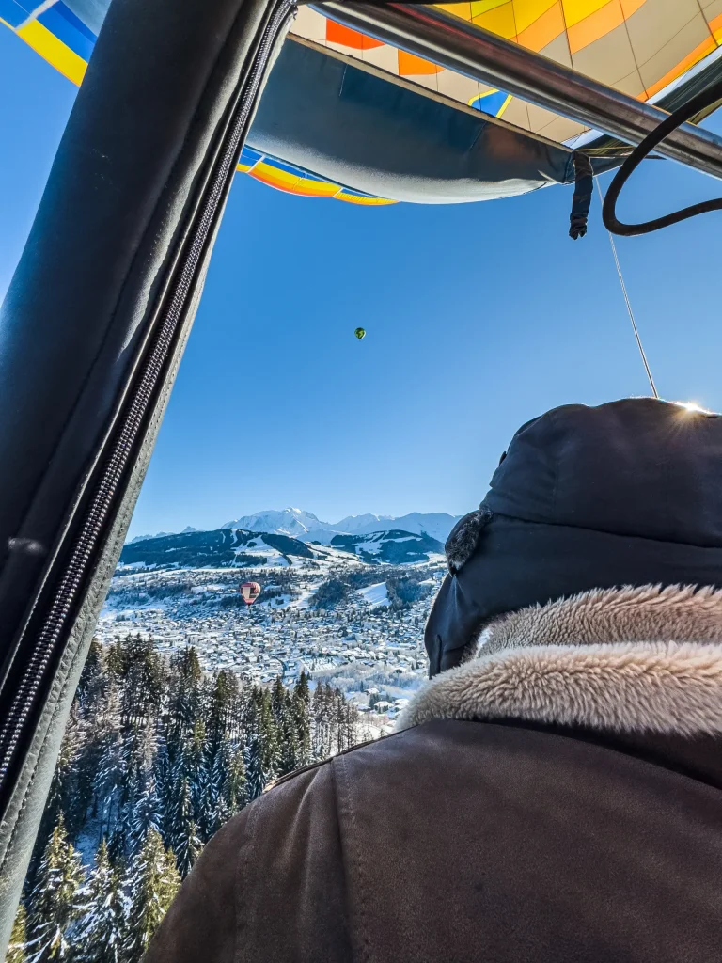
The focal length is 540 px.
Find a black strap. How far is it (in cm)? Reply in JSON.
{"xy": [580, 196], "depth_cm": 106.0}
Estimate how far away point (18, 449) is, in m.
0.615
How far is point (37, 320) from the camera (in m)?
0.629
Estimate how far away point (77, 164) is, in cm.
64.5
